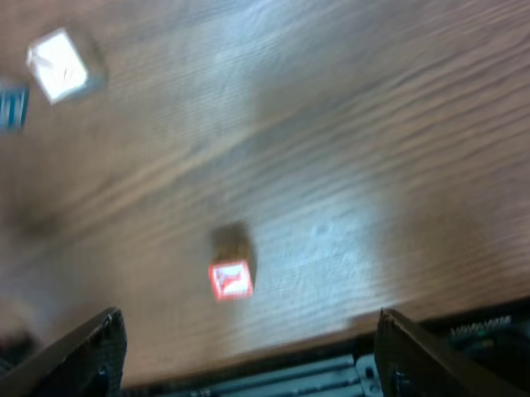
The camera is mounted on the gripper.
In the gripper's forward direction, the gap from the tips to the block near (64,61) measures 17 cm.
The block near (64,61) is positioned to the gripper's left.
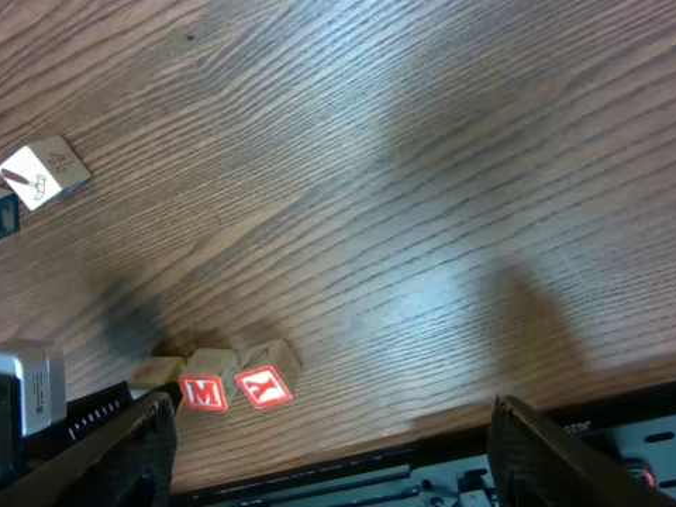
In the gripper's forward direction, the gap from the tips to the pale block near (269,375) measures 16 cm.
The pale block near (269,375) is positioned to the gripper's left.
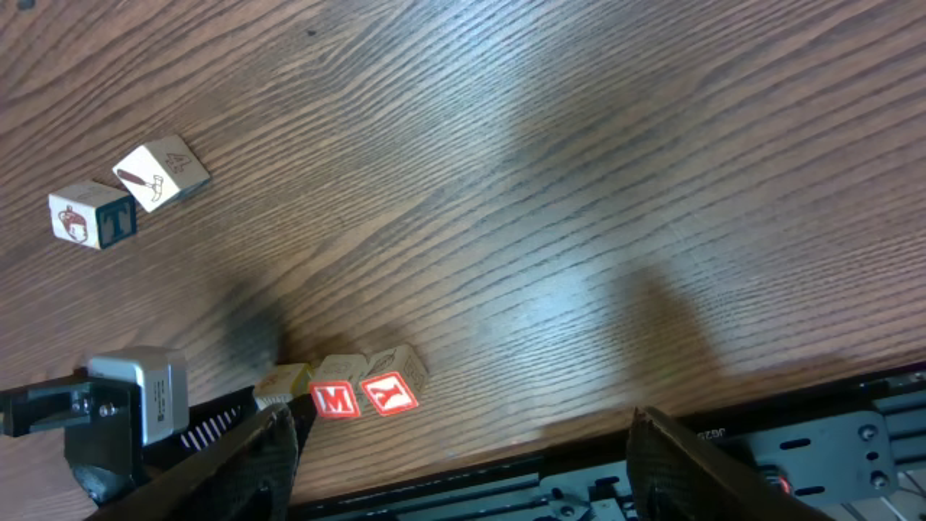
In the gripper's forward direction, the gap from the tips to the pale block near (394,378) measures 17 cm.
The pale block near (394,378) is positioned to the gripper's left.
